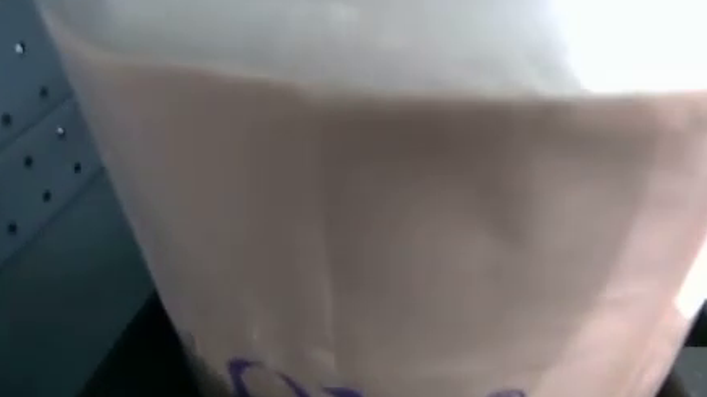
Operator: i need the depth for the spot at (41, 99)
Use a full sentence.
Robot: Along the camera's viewing axis, the spot at (41, 99) is 29.1 centimeters out.
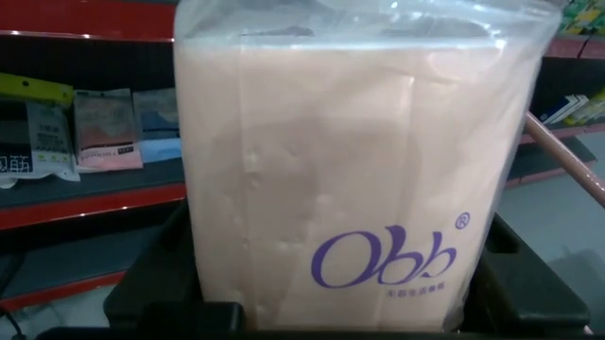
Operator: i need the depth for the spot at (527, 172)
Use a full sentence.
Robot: Along the camera's viewing axis, the spot at (527, 172) is 175.8 centimeters out.
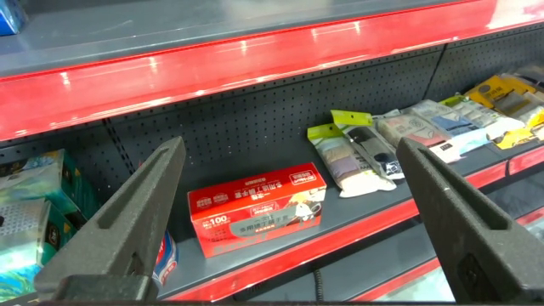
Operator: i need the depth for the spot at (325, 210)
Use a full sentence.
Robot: Along the camera's viewing axis, the spot at (325, 210) is 60.7 centimeters out.
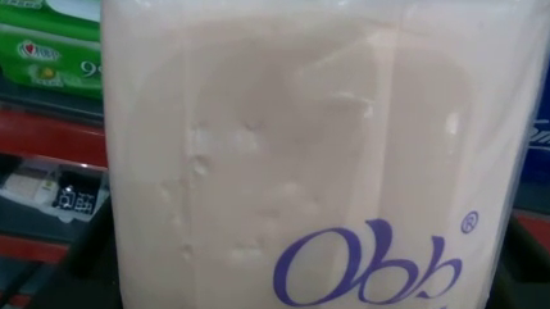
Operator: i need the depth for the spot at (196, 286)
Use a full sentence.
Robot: Along the camera's viewing axis, the spot at (196, 286) is 7.1 centimeters out.
